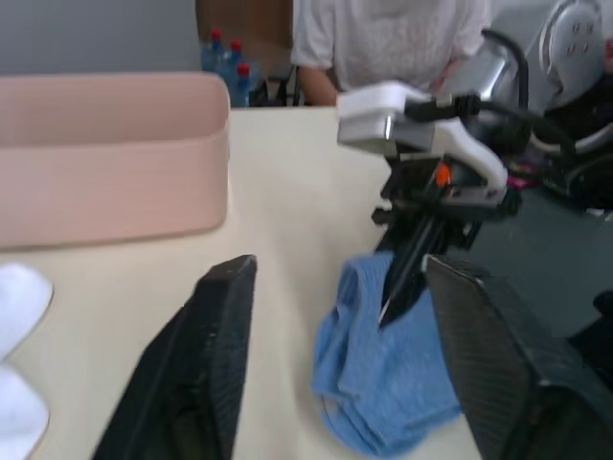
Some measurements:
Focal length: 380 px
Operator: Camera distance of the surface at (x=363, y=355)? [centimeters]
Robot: 20.3
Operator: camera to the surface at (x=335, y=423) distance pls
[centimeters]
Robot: 20.6
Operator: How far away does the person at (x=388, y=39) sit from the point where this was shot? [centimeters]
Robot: 87.5
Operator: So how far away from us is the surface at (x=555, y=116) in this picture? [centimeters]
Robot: 26.2
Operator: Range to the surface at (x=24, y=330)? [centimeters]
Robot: 26.0
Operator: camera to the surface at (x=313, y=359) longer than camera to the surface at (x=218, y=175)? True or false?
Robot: False.
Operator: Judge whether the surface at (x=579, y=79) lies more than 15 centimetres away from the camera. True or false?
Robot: True.
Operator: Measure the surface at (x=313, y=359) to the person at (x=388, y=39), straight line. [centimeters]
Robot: 84.0
